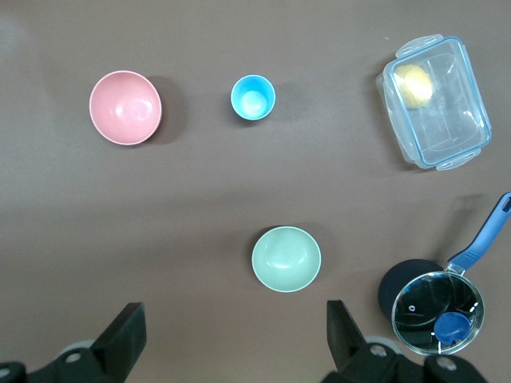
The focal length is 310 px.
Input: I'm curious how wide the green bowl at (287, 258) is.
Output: ~139 mm.
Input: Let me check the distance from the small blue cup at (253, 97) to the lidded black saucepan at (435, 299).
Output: ~540 mm.
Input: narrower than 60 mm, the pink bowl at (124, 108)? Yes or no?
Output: No.
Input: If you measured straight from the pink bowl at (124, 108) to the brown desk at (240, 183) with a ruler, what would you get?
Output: ~272 mm.
